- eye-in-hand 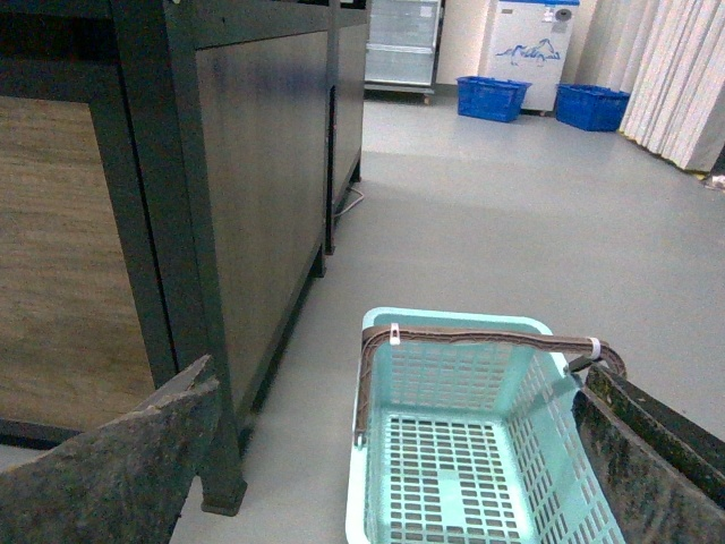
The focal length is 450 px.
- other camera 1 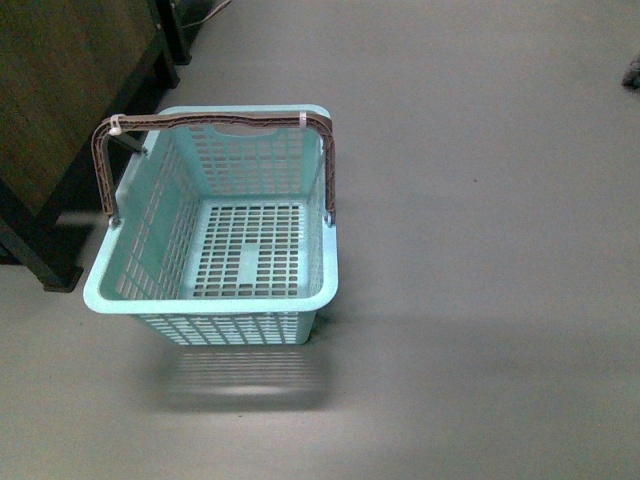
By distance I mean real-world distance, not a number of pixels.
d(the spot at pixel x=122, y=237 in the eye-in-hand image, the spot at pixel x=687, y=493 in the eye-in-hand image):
44.1 centimeters
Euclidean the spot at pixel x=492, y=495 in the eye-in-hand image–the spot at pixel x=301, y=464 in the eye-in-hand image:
29.0 centimeters
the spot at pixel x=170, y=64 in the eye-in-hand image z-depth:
32.3 centimeters
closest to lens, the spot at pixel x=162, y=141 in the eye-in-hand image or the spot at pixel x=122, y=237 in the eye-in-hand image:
The spot at pixel x=162, y=141 in the eye-in-hand image
